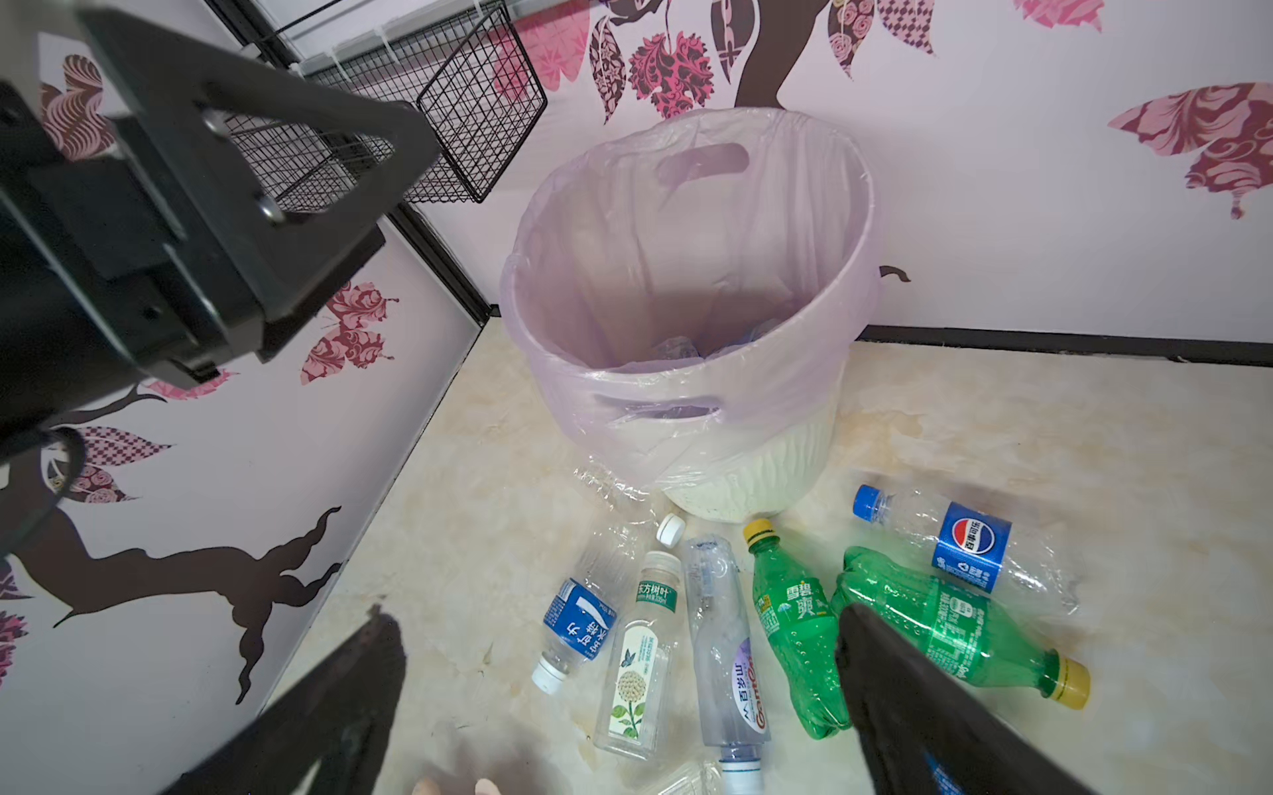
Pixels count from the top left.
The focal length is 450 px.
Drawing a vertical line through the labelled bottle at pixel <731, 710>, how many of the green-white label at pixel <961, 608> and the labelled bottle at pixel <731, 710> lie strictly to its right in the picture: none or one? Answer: one
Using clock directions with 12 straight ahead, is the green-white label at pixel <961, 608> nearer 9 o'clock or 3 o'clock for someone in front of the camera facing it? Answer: 9 o'clock
